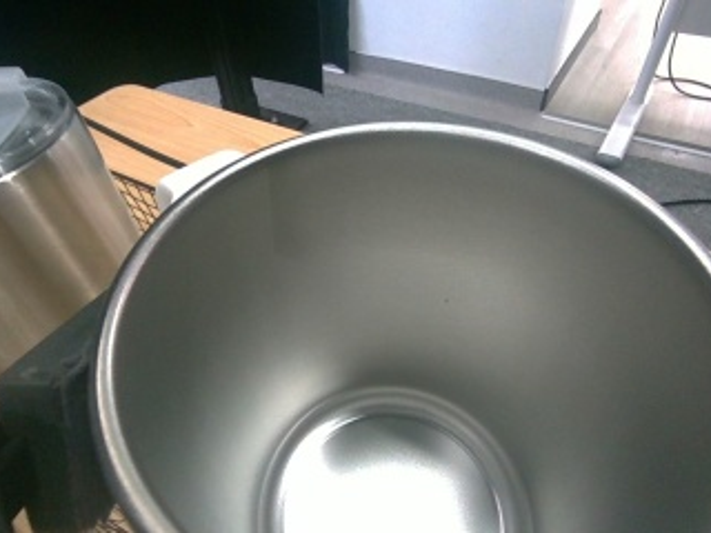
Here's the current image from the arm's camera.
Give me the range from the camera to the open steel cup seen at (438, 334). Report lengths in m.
Estimated at 0.113 m.
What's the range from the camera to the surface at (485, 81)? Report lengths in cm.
Around 170.9 cm.
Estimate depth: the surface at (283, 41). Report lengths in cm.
Depth: 142.5 cm.
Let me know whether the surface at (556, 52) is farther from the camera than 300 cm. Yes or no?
No
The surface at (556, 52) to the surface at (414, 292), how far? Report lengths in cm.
About 172.5 cm apart.
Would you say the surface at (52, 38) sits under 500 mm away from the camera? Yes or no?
No
